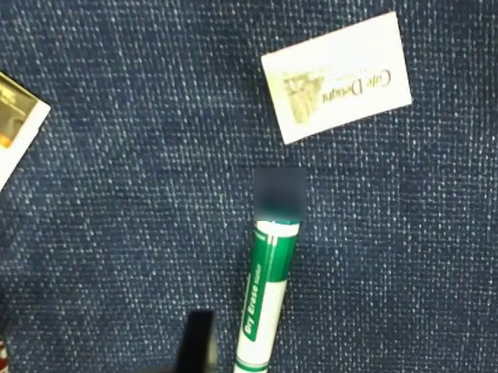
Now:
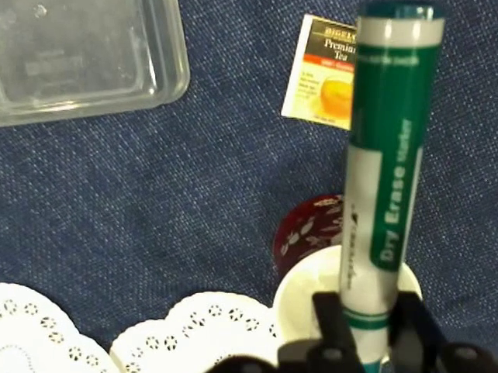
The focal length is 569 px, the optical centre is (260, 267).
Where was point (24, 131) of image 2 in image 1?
out of view
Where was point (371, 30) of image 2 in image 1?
moved
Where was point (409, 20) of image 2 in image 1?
moved
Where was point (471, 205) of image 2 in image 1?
[120, 365]
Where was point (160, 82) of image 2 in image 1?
out of view
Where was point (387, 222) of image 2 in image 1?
moved
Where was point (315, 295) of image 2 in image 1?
moved
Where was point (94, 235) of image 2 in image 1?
out of view
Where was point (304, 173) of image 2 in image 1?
out of view
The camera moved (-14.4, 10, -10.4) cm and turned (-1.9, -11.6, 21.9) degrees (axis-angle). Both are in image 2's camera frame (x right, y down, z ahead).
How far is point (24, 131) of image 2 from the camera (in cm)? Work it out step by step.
In image 1: out of view, so can't triangulate
Depth by eye ≈ 39.4 cm
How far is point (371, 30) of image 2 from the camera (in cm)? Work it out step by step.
In image 1: it moved, so can't triangulate
Depth by eye ≈ 11.9 cm
